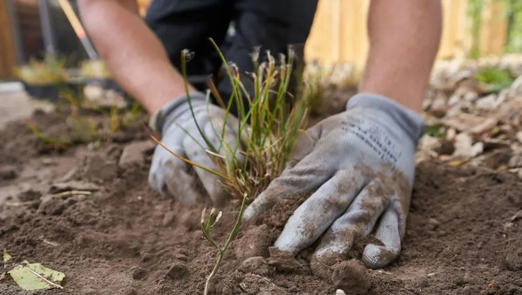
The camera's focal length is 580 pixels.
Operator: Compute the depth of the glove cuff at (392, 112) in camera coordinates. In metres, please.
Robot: Somewhere near 0.665 m.
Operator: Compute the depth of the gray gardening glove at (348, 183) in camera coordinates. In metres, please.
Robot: Somewhere near 0.585 m.
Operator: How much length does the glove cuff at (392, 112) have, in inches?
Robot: I make the glove cuff at (392, 112) about 3.5 in.
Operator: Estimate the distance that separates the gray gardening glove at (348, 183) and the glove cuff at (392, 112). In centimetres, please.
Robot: They're about 12.8 cm apart.
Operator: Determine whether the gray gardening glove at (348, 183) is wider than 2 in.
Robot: Yes.
